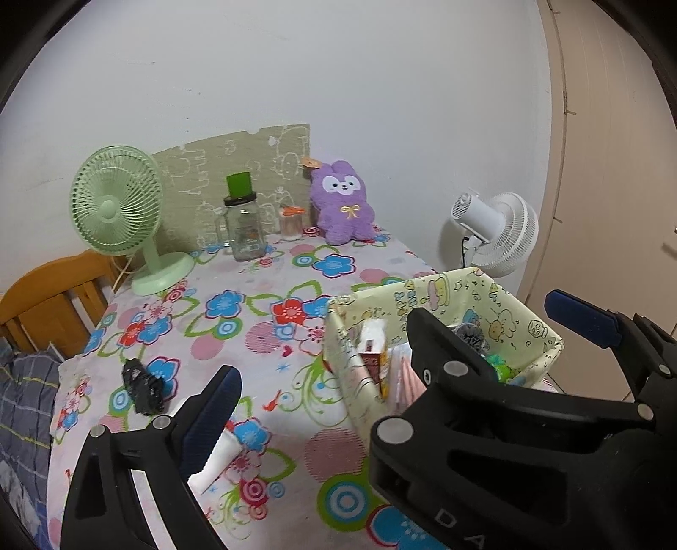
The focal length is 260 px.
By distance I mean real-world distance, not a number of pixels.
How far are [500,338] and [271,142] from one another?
621 mm

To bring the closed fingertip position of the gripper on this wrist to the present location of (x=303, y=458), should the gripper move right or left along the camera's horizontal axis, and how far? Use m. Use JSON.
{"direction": "left", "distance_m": 0.036}

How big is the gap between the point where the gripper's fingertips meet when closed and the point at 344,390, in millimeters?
109

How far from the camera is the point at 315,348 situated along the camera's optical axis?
0.330 m

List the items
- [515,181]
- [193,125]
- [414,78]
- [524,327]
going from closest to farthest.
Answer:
1. [524,327]
2. [193,125]
3. [414,78]
4. [515,181]

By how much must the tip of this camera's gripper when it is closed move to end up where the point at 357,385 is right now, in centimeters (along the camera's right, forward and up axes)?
(1.2, 4.8, -2.9)

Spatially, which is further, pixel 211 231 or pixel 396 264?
pixel 211 231

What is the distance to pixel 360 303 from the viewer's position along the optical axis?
0.833ft

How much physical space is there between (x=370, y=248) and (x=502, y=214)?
47.0 centimetres

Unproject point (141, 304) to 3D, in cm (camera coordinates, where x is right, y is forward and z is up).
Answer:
(-41.3, 42.2, -1.8)

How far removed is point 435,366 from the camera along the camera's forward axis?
2.91 inches

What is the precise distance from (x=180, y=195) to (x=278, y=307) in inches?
16.77

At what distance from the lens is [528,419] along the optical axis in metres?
0.043

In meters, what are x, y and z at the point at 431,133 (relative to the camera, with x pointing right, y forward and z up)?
(0.273, 0.642, 0.492)

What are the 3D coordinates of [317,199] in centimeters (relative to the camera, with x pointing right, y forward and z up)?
(-5.7, 58.3, 22.7)

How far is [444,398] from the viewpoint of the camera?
6.0 centimetres

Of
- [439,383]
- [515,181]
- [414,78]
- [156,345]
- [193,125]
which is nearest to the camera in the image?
[439,383]

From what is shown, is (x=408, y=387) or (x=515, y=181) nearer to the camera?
(x=408, y=387)

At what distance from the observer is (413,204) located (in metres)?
0.760

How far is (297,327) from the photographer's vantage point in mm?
364

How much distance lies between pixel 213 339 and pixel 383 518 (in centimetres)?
31.4

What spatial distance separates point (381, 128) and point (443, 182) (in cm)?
28.0

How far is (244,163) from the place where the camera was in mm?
550

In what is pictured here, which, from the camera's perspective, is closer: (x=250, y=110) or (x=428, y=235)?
(x=250, y=110)

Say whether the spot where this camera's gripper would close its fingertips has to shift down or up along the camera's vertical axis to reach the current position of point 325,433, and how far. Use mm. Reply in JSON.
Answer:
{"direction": "down", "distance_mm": 101}

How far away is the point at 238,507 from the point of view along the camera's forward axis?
6.42 inches

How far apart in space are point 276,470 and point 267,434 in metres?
0.042
